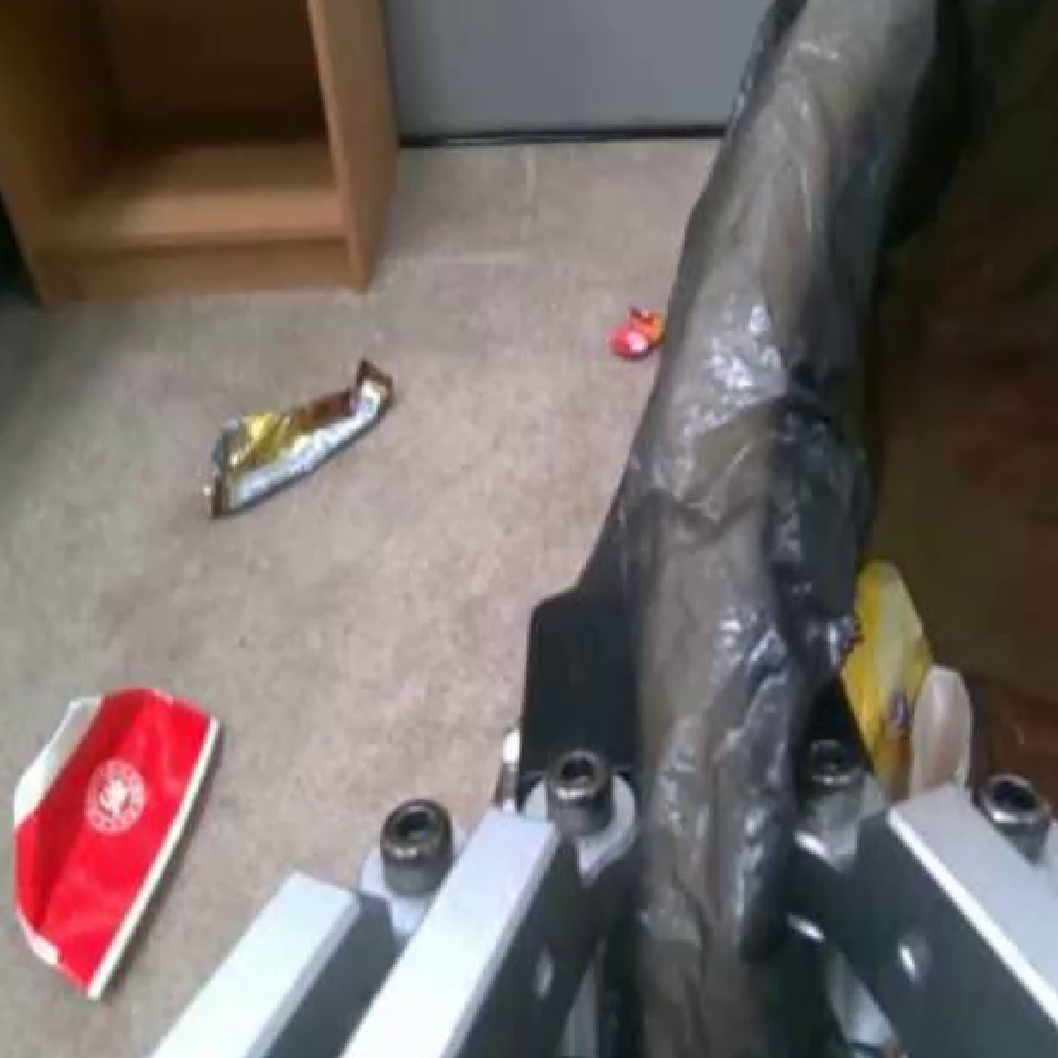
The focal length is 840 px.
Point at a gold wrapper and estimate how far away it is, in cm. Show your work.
Pixel: (268, 449)
Opposite edges: (210, 478), (393, 386)
Size in pixels = sqrt((393 - 210)**2 + (478 - 386)**2) = 205 px
Actual size ~ 18.8 cm
Distance = focal length * actual size / size in pixels = 840 * 18.8 / 205 = 77.0 cm
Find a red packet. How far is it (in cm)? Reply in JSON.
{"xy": [107, 797], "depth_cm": 54.8}
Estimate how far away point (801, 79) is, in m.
0.132
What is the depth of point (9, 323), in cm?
95.7
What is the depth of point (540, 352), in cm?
91.4
